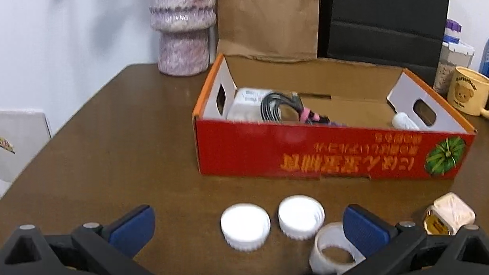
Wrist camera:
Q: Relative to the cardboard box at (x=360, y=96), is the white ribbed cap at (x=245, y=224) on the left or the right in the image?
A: left
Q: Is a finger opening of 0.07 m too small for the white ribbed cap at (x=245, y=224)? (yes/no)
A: no
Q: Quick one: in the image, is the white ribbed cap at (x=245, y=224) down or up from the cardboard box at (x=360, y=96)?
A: down
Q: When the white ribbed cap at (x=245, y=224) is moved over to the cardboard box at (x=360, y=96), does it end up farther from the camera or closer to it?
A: farther
